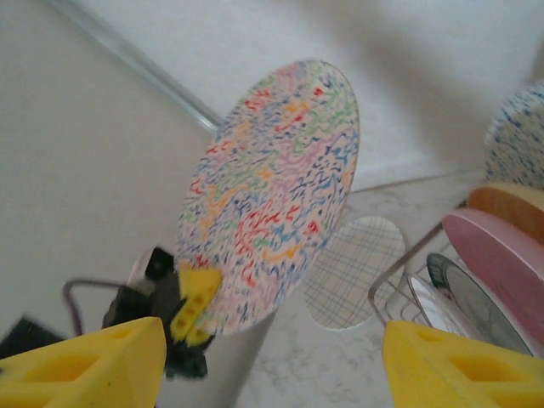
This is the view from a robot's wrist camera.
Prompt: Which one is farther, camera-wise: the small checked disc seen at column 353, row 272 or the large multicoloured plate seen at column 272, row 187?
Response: the small checked disc

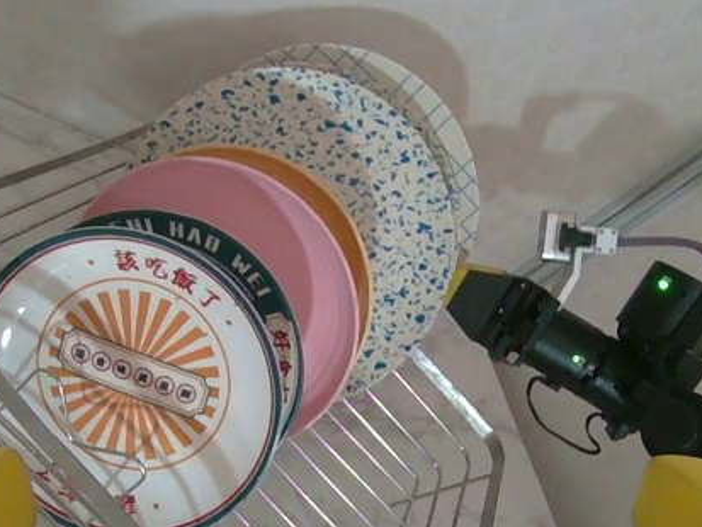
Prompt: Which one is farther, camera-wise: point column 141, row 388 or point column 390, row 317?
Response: point column 390, row 317

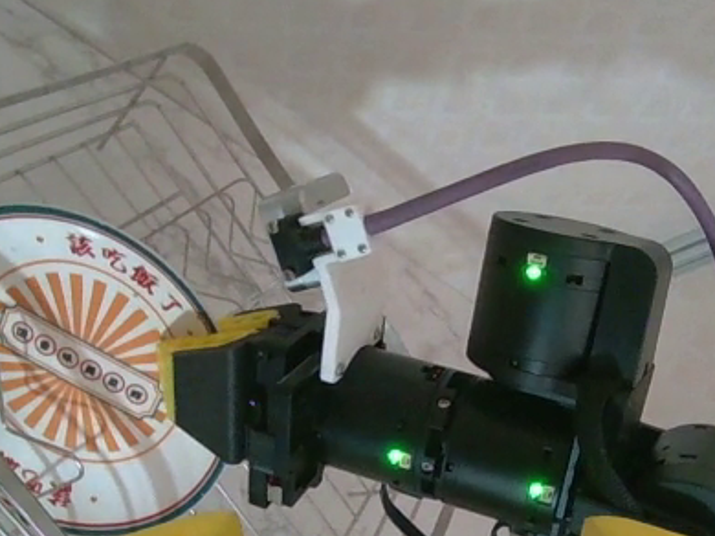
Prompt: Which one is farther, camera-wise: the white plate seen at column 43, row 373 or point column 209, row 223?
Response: point column 209, row 223

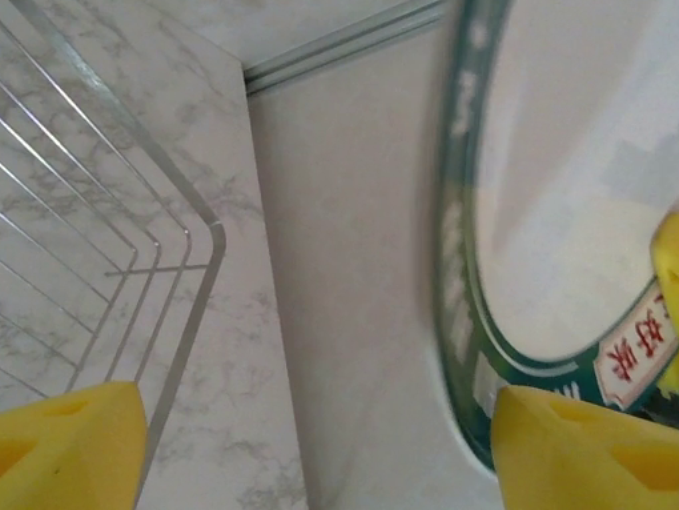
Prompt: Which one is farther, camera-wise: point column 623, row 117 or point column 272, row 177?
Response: point column 272, row 177

